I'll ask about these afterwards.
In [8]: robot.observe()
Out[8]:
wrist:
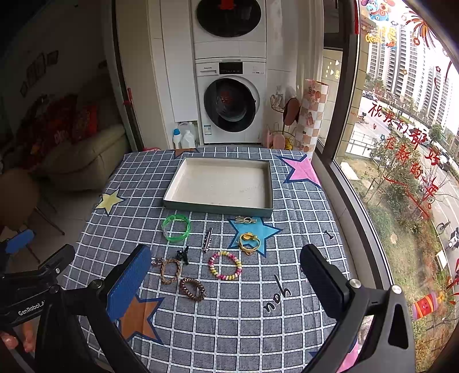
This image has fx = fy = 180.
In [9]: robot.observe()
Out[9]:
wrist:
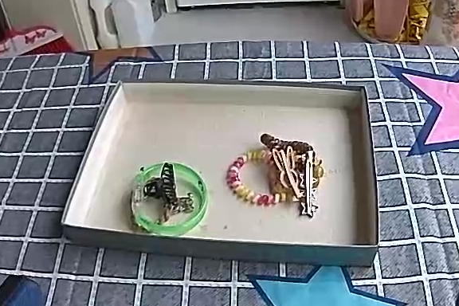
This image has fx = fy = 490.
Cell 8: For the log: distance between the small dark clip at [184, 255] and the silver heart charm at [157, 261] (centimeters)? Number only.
6.9
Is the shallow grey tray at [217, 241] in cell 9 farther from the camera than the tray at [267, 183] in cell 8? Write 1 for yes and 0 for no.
0
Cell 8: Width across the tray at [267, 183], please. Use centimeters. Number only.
30.2
